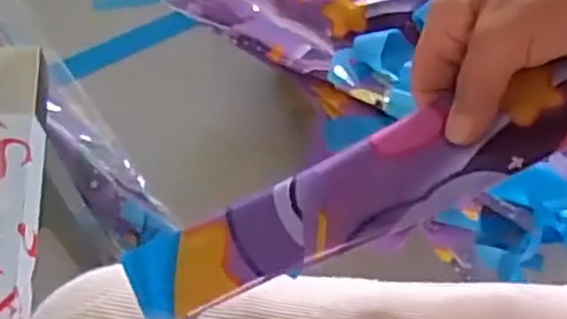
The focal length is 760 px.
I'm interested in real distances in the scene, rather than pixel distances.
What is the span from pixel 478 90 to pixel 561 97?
46 millimetres

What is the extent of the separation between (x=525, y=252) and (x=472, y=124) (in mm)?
621

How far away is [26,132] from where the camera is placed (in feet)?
1.714

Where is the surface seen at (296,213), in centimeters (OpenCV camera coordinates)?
(0.6, 2.7, 39.0)

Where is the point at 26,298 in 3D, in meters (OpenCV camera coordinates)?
(-0.160, 0.087, 0.474)

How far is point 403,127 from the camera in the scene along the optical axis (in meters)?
0.397

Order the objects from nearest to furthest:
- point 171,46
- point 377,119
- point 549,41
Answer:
point 549,41, point 377,119, point 171,46

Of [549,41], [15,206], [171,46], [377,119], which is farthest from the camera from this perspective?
[171,46]

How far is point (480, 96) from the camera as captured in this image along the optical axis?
1.227 ft

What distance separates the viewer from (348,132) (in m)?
0.929

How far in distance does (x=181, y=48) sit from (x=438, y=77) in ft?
2.146

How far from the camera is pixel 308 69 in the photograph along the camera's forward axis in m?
0.952

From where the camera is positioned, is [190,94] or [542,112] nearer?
[542,112]

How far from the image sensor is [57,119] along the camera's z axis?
3.288ft

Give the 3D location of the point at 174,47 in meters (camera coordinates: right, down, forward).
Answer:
(-0.146, -0.150, 1.016)

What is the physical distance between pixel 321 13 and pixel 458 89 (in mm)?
620

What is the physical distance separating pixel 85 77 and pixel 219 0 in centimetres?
21.8

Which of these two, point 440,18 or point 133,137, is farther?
point 133,137

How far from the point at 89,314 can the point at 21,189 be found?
0.434 feet

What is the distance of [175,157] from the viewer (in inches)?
38.67

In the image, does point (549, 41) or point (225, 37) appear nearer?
point (549, 41)

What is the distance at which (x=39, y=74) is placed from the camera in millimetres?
557

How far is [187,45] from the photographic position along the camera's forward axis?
3.294 ft
